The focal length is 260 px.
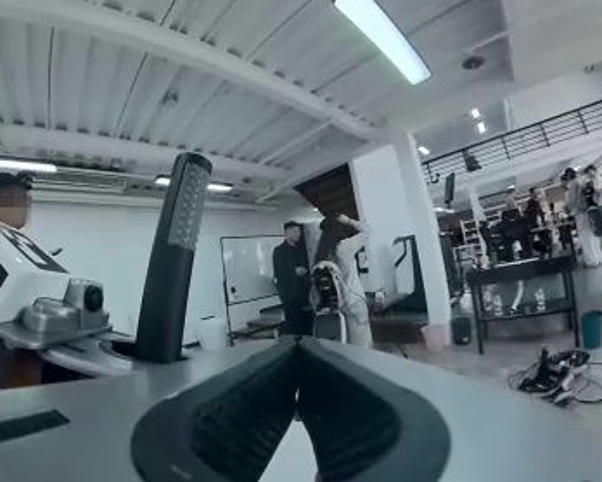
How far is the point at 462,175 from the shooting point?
6.635m

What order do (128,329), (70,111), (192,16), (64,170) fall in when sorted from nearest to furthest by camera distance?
1. (192,16)
2. (70,111)
3. (64,170)
4. (128,329)

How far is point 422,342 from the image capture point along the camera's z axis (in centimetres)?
296.1

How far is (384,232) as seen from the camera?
12.426 ft

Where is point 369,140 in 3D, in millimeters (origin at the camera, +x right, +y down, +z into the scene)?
(936, -1352, 3317)

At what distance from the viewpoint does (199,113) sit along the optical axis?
2406mm

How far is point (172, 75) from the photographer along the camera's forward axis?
1786mm

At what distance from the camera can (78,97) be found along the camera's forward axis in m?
1.691

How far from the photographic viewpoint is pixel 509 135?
5.590 m

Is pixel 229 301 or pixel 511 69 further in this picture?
pixel 229 301

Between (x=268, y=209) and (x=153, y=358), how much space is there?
570.9cm

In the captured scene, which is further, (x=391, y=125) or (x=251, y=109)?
(x=391, y=125)

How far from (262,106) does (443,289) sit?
287.7cm

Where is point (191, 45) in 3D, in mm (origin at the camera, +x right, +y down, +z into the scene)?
(-770, -1343, 1439)

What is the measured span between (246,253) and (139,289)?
193.8 centimetres

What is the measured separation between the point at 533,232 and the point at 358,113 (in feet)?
11.869

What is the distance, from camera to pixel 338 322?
2182mm

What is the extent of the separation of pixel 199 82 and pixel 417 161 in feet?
8.519

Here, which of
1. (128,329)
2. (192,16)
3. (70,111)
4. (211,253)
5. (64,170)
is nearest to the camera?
(192,16)

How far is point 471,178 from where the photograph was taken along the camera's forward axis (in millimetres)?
6507

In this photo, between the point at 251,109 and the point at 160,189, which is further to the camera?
the point at 160,189

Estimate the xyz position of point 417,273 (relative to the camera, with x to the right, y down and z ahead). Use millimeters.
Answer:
(1568, 461, 3364)

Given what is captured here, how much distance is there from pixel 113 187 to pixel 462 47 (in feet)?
14.735
